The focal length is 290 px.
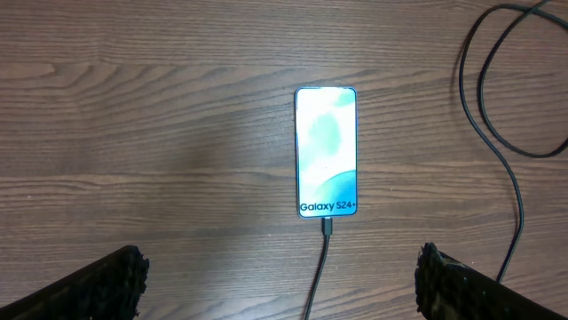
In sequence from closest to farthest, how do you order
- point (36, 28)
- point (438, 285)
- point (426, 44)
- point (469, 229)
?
1. point (438, 285)
2. point (36, 28)
3. point (426, 44)
4. point (469, 229)

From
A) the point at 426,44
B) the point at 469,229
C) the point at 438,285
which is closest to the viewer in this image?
the point at 438,285

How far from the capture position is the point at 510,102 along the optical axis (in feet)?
1.283

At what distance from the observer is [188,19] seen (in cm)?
32.9

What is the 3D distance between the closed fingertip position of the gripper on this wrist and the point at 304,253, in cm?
28.4

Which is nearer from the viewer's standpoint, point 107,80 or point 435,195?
point 107,80

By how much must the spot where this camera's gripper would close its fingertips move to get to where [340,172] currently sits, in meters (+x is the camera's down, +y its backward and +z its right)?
(-0.020, -0.259, 0.069)

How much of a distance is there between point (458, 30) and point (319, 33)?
0.187 meters

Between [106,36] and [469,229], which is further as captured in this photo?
[469,229]

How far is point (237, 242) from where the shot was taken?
0.353m

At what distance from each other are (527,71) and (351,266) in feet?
1.174

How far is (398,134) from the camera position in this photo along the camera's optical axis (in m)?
0.372

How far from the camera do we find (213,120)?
0.340 metres

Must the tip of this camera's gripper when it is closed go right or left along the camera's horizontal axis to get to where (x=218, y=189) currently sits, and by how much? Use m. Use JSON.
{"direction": "left", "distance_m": 0.078}

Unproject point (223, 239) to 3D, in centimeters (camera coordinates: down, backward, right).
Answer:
(9.6, -35.0, -7.5)

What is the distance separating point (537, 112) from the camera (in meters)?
0.397

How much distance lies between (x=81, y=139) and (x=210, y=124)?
0.145 m

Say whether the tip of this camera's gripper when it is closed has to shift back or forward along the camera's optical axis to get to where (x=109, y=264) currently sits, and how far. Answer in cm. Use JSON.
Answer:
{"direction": "back", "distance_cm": 1.7}

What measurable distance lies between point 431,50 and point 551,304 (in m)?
0.409

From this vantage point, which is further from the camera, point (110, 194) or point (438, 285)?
point (110, 194)

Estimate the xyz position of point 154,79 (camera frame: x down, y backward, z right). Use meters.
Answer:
(-0.092, -0.329, -0.149)

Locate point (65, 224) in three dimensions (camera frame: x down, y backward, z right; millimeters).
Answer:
(73, -325, -250)

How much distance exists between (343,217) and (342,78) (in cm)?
17.4

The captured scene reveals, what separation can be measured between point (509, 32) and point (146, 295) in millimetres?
575

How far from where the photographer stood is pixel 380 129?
0.368 meters

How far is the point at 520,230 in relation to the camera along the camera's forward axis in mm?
401

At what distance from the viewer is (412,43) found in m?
0.367
